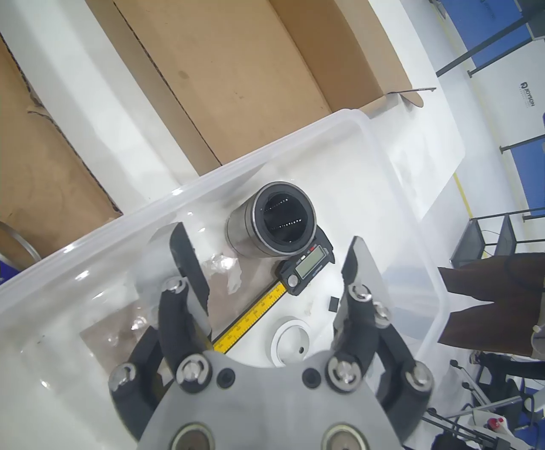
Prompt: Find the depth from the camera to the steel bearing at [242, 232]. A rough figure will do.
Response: 15cm.

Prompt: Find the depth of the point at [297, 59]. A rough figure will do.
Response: 25cm.

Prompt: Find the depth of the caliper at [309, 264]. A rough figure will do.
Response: 21cm.

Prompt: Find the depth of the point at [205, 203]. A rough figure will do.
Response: 18cm.

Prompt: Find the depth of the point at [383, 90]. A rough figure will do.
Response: 22cm.

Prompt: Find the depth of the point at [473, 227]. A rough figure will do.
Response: 195cm.

